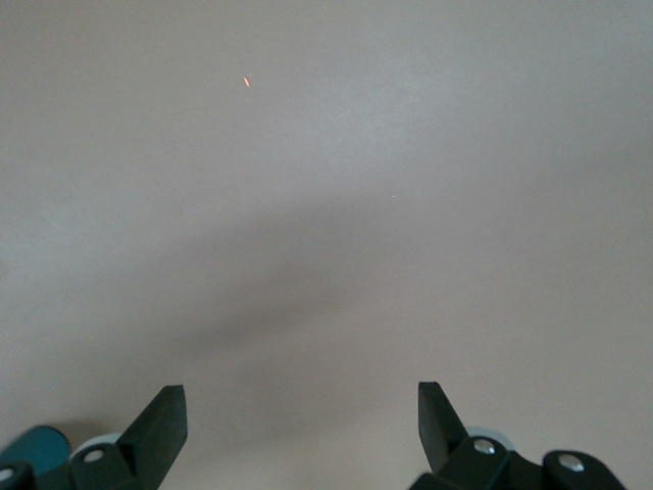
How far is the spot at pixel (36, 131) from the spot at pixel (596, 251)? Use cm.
75 centimeters

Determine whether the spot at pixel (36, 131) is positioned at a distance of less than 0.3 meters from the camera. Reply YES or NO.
NO

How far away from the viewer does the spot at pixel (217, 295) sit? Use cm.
54 centimeters

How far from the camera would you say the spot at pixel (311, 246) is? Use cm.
52 centimeters

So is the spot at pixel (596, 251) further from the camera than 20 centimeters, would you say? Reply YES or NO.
YES

